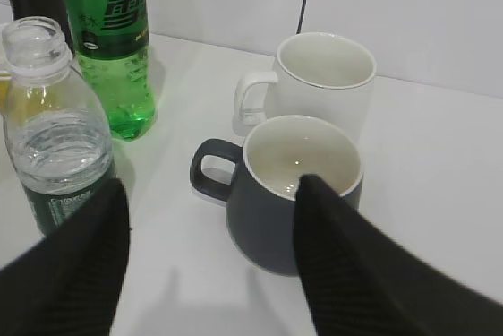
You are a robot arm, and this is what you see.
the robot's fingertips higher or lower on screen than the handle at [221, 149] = lower
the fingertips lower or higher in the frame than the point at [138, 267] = higher
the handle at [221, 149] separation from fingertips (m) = 0.179
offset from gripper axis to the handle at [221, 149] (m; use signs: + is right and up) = 0.008, -0.069
